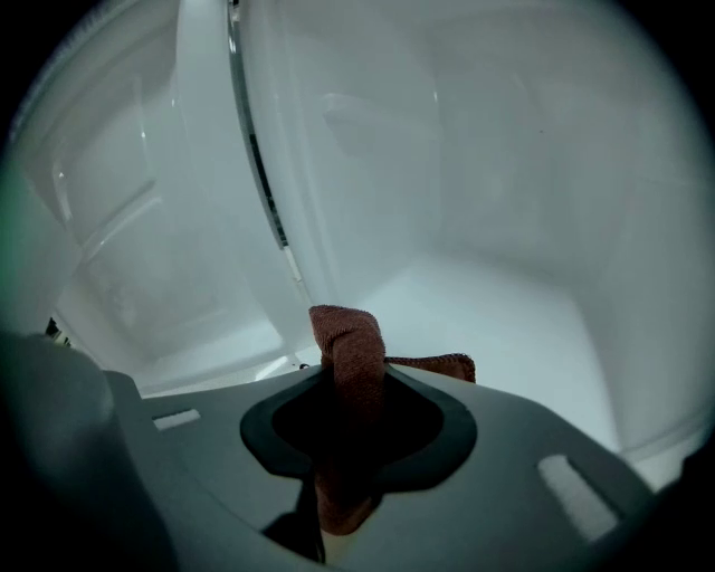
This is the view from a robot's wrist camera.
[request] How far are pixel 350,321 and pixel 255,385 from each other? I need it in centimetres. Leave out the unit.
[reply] 6
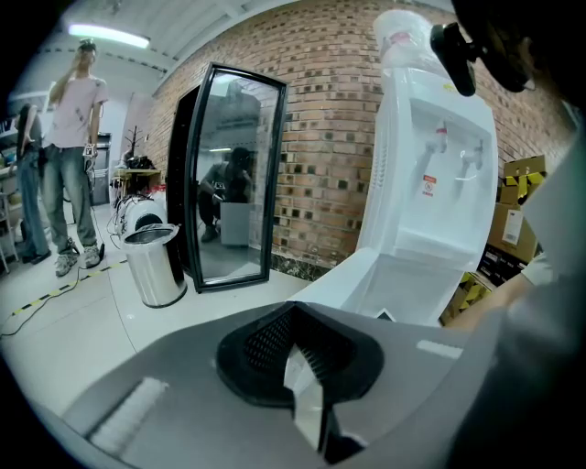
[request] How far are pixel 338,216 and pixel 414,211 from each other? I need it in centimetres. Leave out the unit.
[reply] 44
